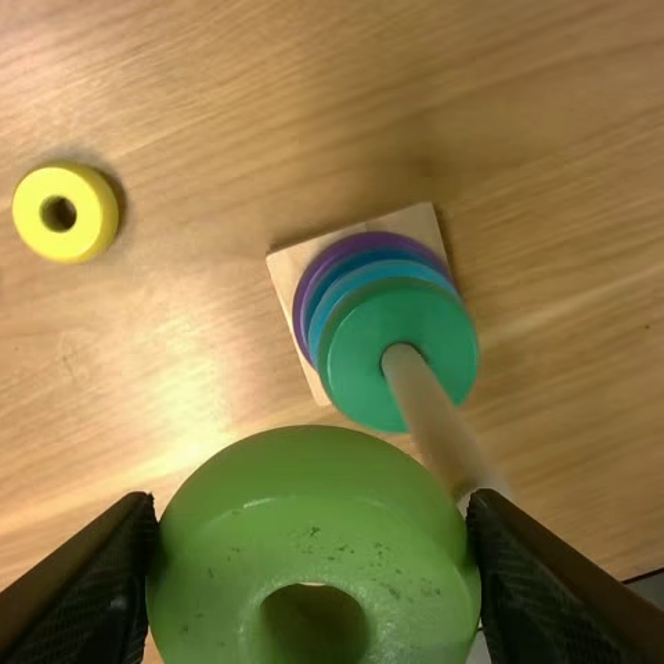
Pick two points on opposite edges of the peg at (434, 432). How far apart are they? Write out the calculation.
Real span ≈ 1.3 cm
Opposite edges: (415, 445), (459, 417)
Span in pixels = √((459 - 415)² + (445 - 417)²) = 52 px
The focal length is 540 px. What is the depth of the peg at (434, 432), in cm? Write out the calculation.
Depth = focal length · real span / span in pixels = 540 · 1.3 / 52 = 13.5 cm
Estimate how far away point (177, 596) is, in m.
0.077
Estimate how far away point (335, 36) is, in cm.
25.3
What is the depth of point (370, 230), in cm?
25.6
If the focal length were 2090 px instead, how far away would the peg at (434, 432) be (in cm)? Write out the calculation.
Depth = focal length · real span / span in pixels = 2090 · 1.3 / 52 = 52.2 cm
